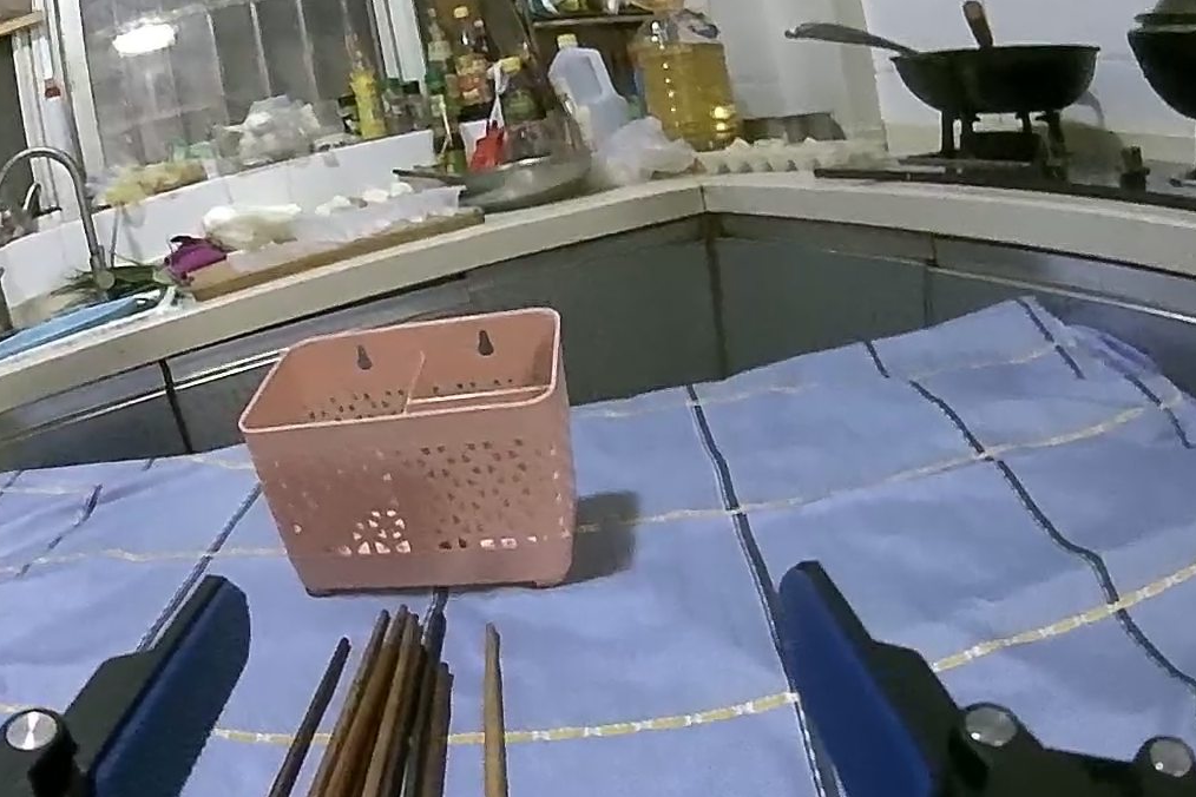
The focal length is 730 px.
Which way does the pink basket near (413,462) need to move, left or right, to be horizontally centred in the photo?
right
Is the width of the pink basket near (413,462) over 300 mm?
no
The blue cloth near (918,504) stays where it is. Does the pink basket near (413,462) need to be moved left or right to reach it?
right
